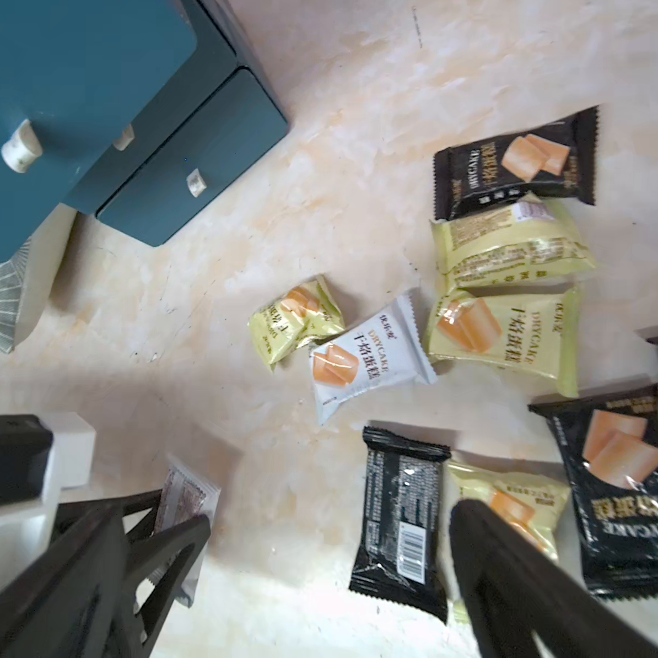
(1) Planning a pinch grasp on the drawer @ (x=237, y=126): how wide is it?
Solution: 67 millimeters
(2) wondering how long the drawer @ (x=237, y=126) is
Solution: 180 millimeters
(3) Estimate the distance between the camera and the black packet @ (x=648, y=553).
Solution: 160 millimeters
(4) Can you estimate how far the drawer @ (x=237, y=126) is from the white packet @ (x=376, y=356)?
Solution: 218 millimeters
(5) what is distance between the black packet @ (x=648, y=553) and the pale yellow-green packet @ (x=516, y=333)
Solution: 103 millimeters
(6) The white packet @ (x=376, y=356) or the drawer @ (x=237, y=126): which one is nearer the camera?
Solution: The white packet
